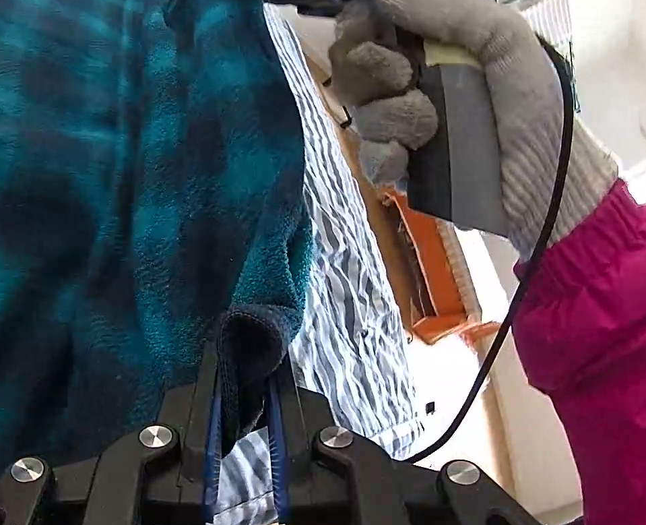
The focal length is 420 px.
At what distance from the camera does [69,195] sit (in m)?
0.16

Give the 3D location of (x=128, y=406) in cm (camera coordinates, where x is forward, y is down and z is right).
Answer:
(14.3, 5.8, -7.4)

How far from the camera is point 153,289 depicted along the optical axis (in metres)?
0.17

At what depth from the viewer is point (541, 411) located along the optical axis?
2977 millimetres

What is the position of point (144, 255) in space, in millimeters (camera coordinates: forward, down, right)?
(175, -3, -80)

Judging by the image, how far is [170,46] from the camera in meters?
0.24

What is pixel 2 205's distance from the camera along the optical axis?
128 millimetres

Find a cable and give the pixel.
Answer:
(521, 293)

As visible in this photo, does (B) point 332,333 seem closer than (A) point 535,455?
Yes

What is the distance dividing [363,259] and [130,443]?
399mm

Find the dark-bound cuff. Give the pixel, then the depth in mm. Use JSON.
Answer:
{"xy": [252, 344], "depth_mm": 112}

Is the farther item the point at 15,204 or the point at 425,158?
the point at 425,158

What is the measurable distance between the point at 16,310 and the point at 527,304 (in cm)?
25.3

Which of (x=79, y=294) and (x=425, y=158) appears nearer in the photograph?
(x=79, y=294)

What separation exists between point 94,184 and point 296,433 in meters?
0.15

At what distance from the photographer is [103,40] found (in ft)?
0.72

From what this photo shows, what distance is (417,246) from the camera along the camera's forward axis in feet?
6.42

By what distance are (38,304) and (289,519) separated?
5.03 inches

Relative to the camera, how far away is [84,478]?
0.200 feet
